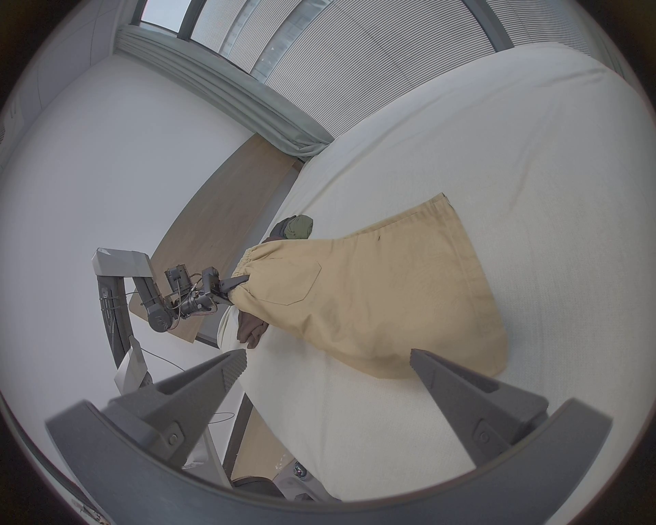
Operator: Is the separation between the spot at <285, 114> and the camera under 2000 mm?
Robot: Yes.
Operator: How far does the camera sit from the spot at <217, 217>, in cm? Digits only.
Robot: 91.5
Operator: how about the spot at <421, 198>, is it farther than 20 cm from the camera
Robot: Yes.
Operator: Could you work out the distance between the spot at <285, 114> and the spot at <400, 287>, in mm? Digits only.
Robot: 1333
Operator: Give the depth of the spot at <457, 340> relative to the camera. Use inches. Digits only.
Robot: 5.9
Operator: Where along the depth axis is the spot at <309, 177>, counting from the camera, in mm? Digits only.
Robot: 937
